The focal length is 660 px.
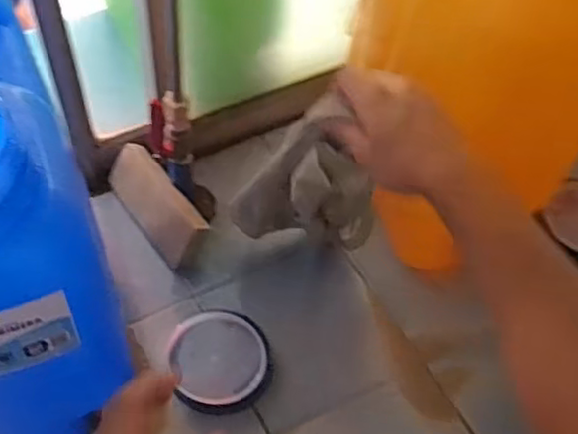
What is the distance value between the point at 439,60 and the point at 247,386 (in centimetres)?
38.1

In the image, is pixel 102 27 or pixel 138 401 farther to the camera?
pixel 102 27

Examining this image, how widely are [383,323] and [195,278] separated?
0.238 m

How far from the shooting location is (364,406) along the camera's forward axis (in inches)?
28.45

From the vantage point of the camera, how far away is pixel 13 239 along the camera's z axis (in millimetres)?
389

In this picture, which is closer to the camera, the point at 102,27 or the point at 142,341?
the point at 142,341

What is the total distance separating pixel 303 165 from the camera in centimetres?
58.9

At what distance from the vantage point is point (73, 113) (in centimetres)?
80.2

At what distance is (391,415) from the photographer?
0.717m

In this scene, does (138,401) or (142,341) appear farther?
(142,341)

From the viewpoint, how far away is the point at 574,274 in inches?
16.87

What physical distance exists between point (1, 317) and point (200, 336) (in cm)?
32.9

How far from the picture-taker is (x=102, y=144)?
0.866 meters

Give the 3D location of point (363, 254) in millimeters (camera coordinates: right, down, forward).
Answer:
(97, 56, 911)

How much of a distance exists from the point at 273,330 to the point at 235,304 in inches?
2.34

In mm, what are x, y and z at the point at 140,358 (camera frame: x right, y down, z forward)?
(-175, 166, 744)

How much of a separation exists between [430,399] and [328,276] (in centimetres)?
19.3

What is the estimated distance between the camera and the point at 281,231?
0.852m

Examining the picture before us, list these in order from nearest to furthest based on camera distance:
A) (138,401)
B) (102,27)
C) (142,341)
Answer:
(138,401), (142,341), (102,27)

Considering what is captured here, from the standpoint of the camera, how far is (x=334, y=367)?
75.3 cm

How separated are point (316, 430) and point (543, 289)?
36.1cm

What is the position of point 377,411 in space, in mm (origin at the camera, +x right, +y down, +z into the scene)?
(95, 216, 719)

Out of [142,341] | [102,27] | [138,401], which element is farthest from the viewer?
[102,27]
